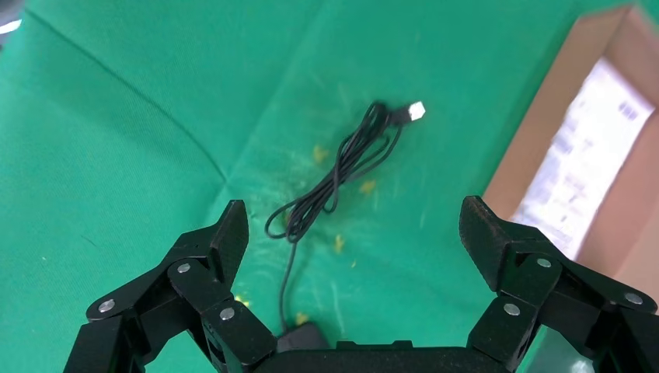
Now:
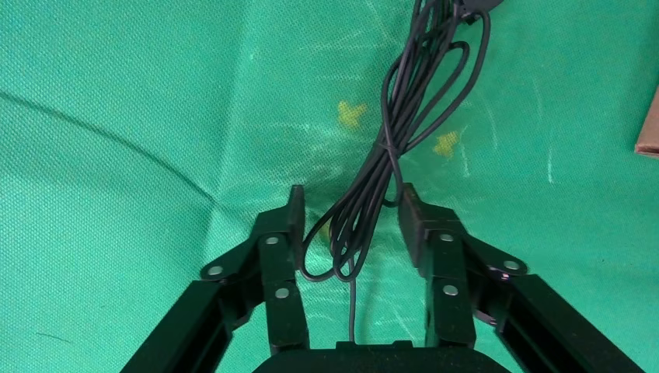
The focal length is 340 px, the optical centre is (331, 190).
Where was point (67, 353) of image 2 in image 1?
[95, 255]
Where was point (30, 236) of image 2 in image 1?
[107, 171]
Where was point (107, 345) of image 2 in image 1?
[123, 257]
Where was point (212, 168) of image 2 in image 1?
[232, 162]
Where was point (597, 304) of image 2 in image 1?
[437, 313]
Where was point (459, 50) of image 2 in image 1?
[385, 139]
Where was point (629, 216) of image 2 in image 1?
[463, 260]
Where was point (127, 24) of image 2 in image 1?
[214, 71]
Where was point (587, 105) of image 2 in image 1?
[449, 187]
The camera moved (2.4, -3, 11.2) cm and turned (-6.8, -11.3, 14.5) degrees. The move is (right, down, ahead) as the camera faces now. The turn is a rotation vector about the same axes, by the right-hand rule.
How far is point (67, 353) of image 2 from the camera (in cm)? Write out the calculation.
Match in image 1: (95, 255)
Lens distortion: small
Without the rotation = (95, 255) rotated by (6.8, 11.3, -14.5) degrees = (202, 252)
Parallax in x = 202 - 67 = 135 px
Pixels from centre = 202 - 331 = -129 px
Depth = (focal length · move right - pixels from centre · move ahead) / parallax = (340 · 2.4 - (-129) · 11.2) / 135 = (816 - (-1444.8)) / 135 = 2260.8 / 135 = 16.7 cm
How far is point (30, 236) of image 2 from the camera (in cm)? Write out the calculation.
Match in image 1: (107, 171)
Lens distortion: small
Without the rotation = (107, 171) rotated by (6.8, 11.3, -14.5) degrees = (189, 178)
Parallax in x = 189 - 30 = 159 px
Pixels from centre = 189 - 331 = -142 px
Depth = (focal length · move right - pixels from centre · move ahead) / parallax = (340 · 2.4 - (-142) · 11.2) / 159 = (816 - (-1590.4)) / 159 = 2406.4 / 159 = 15.1 cm
